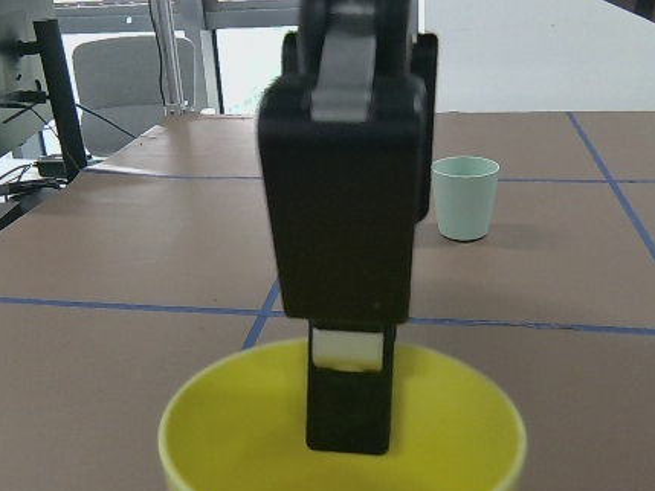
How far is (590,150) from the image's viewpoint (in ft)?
3.639

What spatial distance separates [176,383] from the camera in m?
0.591

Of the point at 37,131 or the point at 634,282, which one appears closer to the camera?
the point at 634,282

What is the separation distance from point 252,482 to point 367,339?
0.143ft

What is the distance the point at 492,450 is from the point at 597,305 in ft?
1.844

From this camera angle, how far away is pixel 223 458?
16.7cm

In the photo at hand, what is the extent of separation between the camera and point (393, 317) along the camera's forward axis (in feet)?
0.520

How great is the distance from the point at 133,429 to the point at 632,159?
0.842 m

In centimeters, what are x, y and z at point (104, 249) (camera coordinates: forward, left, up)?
(84.0, 26.5, -0.4)

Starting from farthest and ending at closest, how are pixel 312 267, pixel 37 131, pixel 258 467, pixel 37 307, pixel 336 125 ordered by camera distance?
pixel 37 131
pixel 37 307
pixel 258 467
pixel 312 267
pixel 336 125

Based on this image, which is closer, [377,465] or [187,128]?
[377,465]

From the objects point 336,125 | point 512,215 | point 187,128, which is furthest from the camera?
point 187,128

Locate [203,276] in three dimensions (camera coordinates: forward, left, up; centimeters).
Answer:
(76.5, 13.4, -3.4)

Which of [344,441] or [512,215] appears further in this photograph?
[512,215]

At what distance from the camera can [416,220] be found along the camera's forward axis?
138 millimetres

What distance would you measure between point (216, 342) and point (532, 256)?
36.0 cm

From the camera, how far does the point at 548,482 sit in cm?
47.7

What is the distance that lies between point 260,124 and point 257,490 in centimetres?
9.1

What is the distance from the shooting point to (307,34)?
0.146 m

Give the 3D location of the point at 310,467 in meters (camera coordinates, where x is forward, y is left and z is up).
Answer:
(0.171, 0.004, -0.053)

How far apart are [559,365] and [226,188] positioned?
56.8 cm

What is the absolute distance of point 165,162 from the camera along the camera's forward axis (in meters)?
1.140

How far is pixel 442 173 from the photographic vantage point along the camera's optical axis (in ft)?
2.662
